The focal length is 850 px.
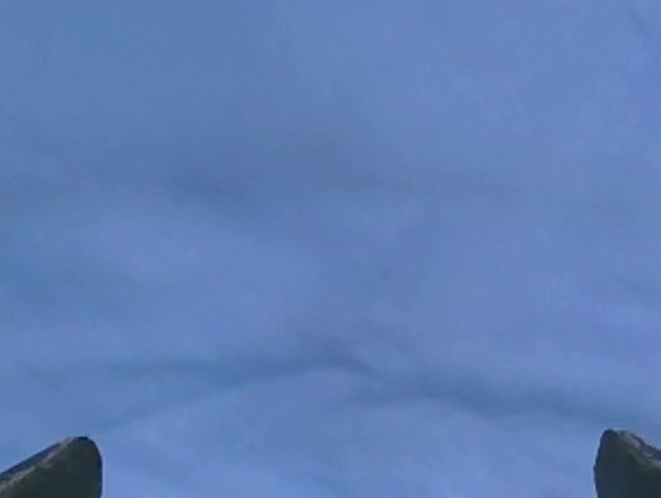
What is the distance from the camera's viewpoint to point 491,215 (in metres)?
0.238

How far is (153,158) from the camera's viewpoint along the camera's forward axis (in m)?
0.233

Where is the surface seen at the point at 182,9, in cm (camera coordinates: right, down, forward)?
(-3.7, -6.0, 22.1)

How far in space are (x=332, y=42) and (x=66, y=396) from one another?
129 millimetres

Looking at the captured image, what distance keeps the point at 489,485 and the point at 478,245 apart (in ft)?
0.271

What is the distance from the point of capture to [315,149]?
0.233m

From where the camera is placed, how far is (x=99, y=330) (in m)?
0.250

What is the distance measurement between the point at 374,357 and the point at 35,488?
14.2 centimetres

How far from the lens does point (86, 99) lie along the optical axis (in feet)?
0.750

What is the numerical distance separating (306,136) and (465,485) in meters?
0.123

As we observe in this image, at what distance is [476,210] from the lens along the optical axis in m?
0.237

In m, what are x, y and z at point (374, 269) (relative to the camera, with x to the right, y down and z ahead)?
(0.013, 0.006, 0.244)

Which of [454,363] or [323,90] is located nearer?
[323,90]

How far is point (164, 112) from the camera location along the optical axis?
22.9 cm

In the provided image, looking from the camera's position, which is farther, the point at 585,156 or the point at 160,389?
the point at 160,389

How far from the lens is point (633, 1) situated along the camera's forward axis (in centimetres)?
21.8

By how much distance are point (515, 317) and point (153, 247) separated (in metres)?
0.106

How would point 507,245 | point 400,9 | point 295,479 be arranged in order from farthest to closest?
point 295,479 > point 507,245 > point 400,9

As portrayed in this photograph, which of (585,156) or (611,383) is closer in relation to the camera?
(585,156)

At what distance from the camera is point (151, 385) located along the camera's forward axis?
256 millimetres

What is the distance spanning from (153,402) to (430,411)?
8.4 cm

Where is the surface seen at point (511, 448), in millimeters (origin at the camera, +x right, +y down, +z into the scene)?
(58, 63, 264)

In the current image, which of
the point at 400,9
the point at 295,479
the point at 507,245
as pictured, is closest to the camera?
the point at 400,9
